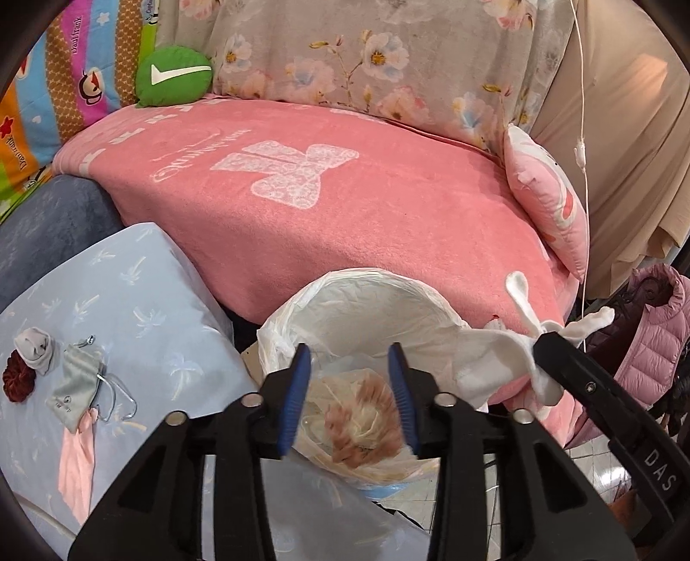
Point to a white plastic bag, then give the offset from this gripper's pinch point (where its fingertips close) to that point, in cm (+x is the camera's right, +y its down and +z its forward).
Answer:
[358,281], offset (1.0, -3.6, 20.5)

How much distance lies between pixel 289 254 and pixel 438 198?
0.986ft

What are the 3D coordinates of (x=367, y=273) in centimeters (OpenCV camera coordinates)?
(2.0, -1.0, 33.2)

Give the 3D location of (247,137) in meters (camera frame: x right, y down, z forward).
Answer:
(-0.234, -0.325, 0.502)

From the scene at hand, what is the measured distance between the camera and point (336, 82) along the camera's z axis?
714 mm

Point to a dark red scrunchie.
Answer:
[15, 380]

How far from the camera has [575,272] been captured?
54.2cm

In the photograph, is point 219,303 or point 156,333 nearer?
point 156,333

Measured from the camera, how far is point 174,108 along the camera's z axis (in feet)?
2.071

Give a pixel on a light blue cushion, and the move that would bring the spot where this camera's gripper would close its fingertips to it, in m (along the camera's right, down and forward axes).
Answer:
(142,311), offset (-0.244, 0.000, 0.109)

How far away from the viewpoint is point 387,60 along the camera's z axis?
1.990 feet

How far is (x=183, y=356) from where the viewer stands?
223 millimetres

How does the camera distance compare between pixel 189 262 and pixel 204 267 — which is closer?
pixel 189 262

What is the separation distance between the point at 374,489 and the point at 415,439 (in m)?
0.243

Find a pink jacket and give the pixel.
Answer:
[651, 345]

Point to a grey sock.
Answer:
(35, 350)

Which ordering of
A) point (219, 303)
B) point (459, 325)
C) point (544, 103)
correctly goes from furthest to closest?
point (544, 103) → point (219, 303) → point (459, 325)

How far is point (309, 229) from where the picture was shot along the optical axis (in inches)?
13.27

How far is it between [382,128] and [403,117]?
0.443 ft

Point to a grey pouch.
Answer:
[78, 384]

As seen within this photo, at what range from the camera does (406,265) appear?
331 mm

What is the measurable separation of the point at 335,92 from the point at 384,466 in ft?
3.245

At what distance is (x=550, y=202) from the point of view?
0.455 meters
